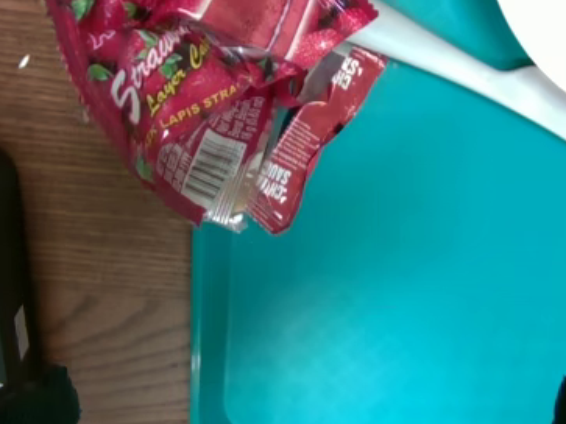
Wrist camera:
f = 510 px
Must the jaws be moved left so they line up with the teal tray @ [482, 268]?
no
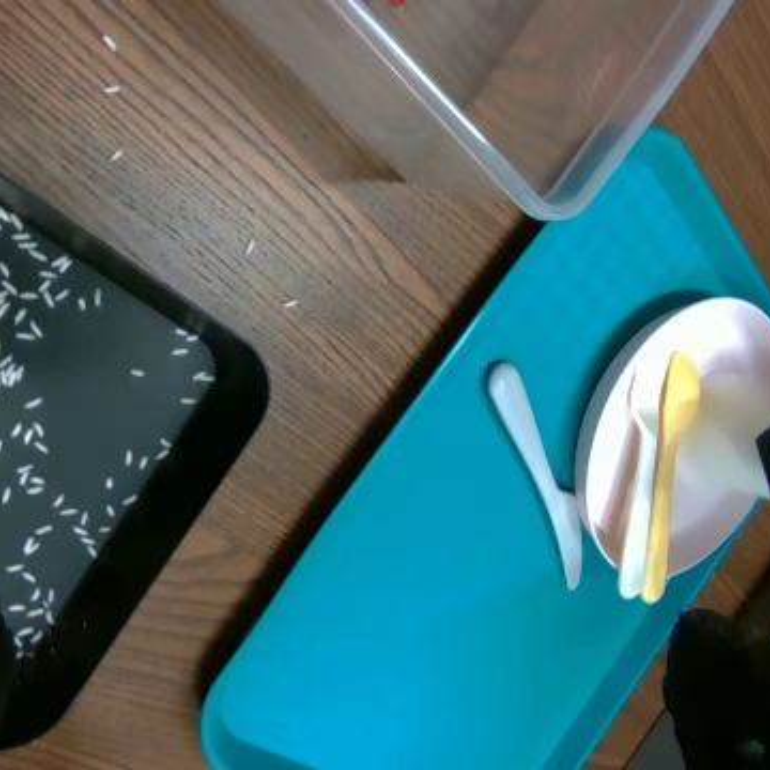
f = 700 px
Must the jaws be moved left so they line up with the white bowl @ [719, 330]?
no
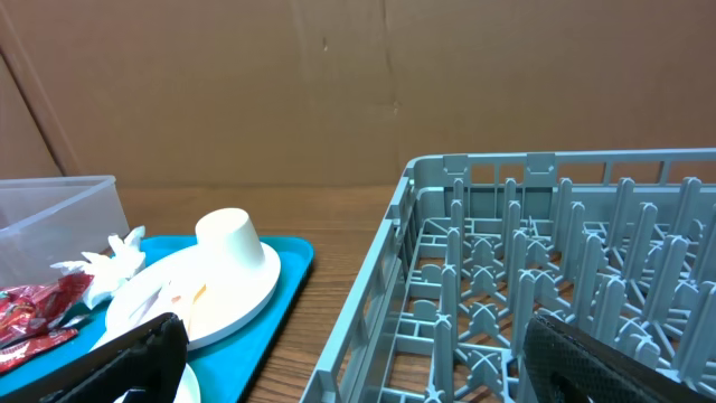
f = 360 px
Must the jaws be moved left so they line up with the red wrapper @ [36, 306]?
yes
